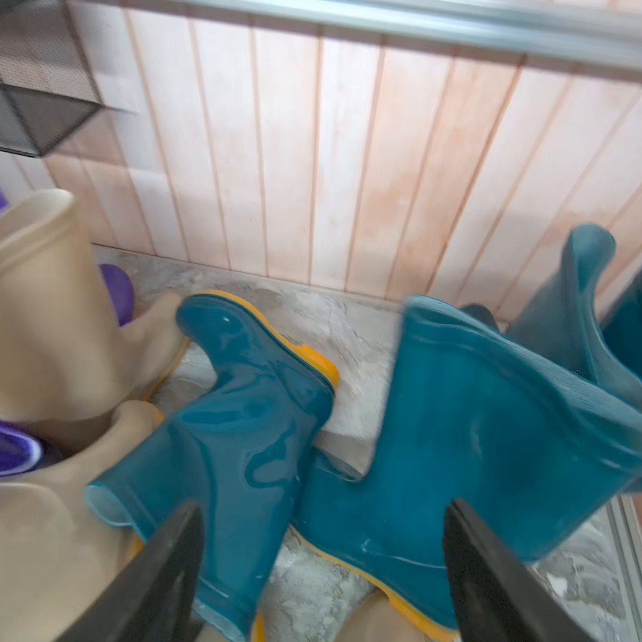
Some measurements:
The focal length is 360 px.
Input: Determine the axial distance between the fingertips and the dark teal rain boot at (226, 456). Roughly is fine.
Output: about 176 millimeters
Input: If we only count the gripper's forward direction, how far is the beige shaft at (1, 335) from the fingertips? Roughly is fine.
Output: about 178 millimeters
Input: Would a move to the left bring the gripper in line with the beige shaft at (1, 335)? (Y/N)
Output: Y
Input: From the wrist camera view, is the dark teal rain boot at (226, 456) on the gripper's left side? (Y/N)
Output: Y
